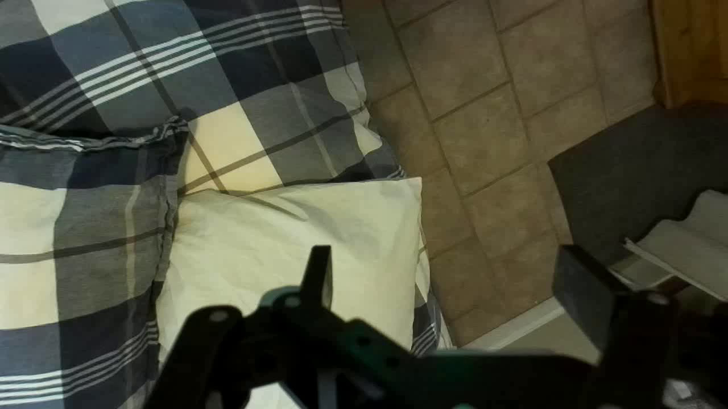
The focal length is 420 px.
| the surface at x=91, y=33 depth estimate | 49.2 centimetres |
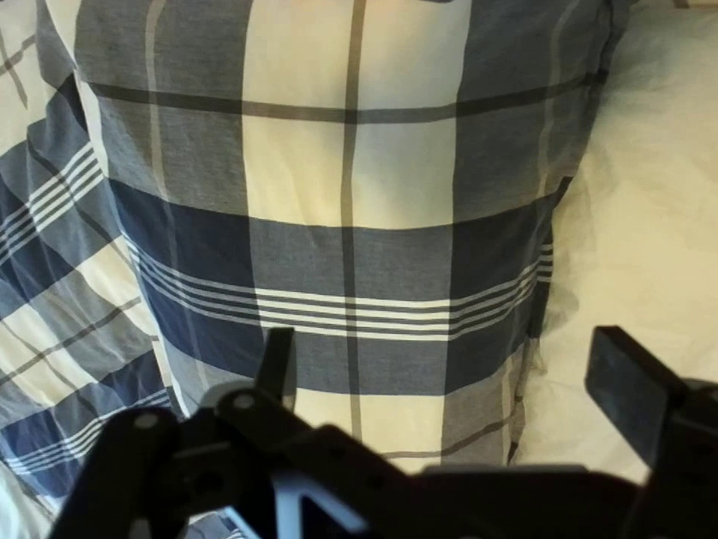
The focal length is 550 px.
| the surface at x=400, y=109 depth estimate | 35.9 centimetres |
